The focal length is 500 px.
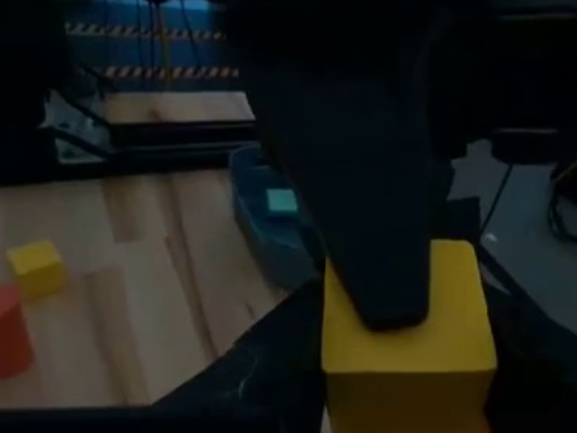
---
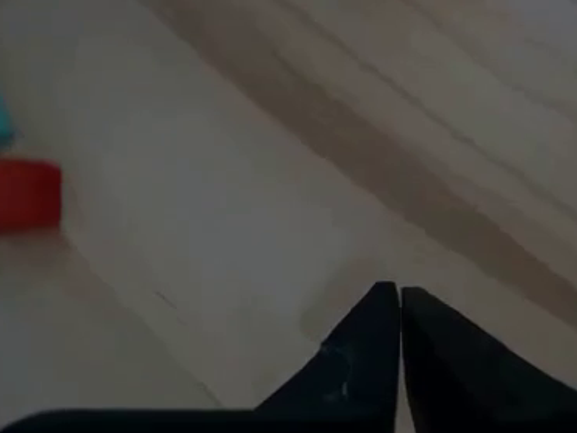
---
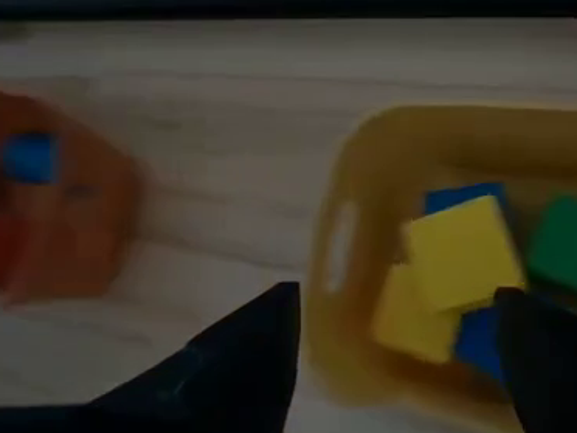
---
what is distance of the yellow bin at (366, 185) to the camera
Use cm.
19.2 centimetres, roughly.

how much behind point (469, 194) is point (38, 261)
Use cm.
Close to 6.3 centimetres.

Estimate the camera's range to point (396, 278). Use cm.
Looks like 18.7 centimetres.

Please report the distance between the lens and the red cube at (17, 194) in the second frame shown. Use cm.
Roughly 24.9 centimetres.

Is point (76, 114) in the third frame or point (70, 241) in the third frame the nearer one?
Point (70, 241) in the third frame is in front.

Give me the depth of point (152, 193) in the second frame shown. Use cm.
25.6 centimetres, roughly.

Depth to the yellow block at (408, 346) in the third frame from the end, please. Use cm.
Depth: 8.6 centimetres.

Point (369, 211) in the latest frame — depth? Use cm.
It's about 19.7 centimetres away.

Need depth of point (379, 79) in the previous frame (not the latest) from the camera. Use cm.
It's about 24.7 centimetres away.

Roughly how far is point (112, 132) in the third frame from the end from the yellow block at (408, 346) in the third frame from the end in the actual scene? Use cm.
Estimated: 54.4 centimetres.

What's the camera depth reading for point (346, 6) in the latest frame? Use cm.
Close to 24.9 centimetres.

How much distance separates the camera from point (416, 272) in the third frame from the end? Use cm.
I'd estimate 8.8 centimetres.

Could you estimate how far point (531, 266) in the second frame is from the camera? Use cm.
About 21.1 centimetres.

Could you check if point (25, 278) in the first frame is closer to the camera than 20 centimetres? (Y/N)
N.

